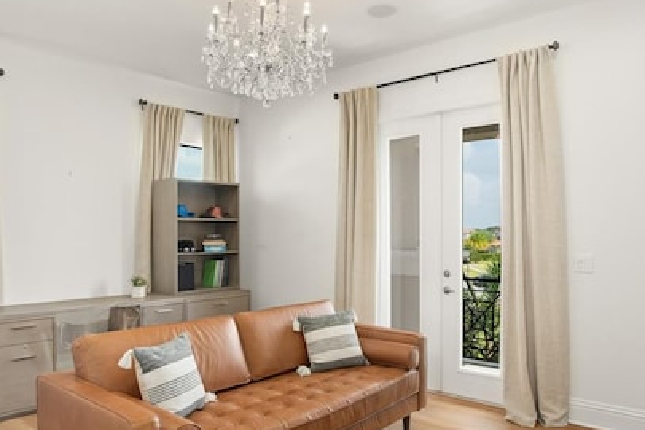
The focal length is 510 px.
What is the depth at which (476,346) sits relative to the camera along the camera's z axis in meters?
4.17

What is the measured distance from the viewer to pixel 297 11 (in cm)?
381

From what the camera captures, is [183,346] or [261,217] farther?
[261,217]

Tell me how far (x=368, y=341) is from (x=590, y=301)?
1.58m

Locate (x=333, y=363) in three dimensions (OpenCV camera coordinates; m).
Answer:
(0.08, 1.02, 3.42)

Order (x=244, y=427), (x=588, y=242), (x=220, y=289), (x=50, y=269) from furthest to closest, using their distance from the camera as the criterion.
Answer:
(x=220, y=289), (x=50, y=269), (x=588, y=242), (x=244, y=427)

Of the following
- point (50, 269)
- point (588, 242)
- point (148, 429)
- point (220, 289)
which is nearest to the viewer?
point (148, 429)

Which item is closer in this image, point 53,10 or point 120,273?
point 53,10

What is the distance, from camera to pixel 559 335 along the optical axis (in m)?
3.56

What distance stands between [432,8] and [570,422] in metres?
3.14

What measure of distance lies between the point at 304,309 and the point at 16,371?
222 cm

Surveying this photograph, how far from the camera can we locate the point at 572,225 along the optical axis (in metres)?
3.63

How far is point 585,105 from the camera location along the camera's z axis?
11.9 ft

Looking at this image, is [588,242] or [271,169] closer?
[588,242]

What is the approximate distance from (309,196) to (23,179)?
102 inches

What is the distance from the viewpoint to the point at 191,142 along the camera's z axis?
18.6 ft

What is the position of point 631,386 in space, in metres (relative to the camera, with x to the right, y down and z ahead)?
(2.08, 1.16, 3.33)

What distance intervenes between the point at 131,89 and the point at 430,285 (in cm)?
348

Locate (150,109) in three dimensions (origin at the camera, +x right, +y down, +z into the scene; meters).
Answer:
(-1.73, -1.05, 5.20)

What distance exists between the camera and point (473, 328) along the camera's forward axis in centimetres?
420

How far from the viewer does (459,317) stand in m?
4.20

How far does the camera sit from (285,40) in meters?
3.00

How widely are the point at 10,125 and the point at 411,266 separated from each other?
3.64 metres
